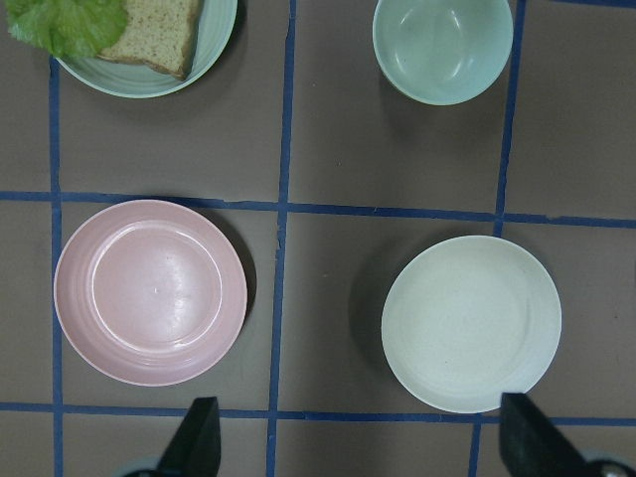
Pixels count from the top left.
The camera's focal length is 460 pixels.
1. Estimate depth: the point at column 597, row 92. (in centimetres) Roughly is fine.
51 centimetres
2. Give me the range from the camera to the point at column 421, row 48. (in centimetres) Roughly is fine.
49 centimetres
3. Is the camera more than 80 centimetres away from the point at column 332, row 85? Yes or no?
no
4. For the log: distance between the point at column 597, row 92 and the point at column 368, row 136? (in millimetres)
260 millimetres
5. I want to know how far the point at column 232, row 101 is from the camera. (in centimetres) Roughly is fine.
49 centimetres
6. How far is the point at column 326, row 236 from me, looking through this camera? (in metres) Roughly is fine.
0.51 metres
